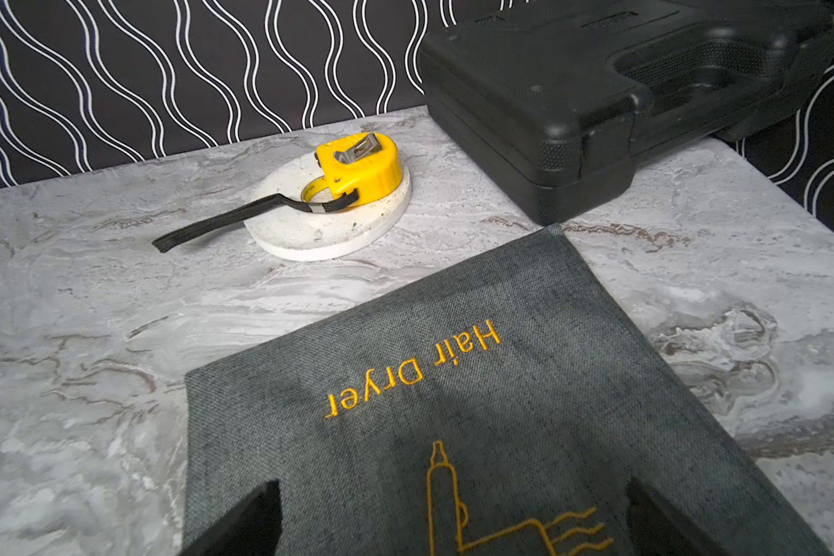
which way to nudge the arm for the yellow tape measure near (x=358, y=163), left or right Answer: left
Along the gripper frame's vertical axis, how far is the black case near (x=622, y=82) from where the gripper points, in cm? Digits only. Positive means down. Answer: -10.6
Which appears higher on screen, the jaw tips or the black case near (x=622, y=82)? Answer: the black case near (x=622, y=82)
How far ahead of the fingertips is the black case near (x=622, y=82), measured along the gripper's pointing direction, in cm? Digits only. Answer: 17.3
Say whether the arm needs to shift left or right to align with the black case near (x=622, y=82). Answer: right
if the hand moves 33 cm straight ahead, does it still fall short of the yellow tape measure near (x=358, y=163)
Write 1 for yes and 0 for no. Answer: 0
